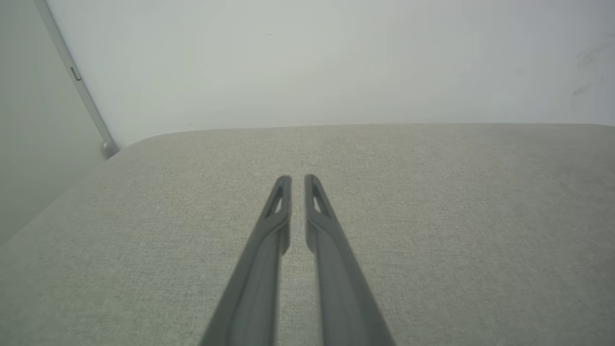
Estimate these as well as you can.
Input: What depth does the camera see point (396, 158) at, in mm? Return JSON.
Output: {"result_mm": 347}
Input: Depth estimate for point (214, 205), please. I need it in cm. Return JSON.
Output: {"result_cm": 27.6}
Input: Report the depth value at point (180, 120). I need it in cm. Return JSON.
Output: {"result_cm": 71.8}
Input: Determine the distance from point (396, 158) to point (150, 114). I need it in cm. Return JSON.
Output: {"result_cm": 72.9}
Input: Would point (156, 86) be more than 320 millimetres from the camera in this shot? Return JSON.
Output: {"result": true}
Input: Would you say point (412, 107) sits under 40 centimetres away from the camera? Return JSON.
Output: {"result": false}
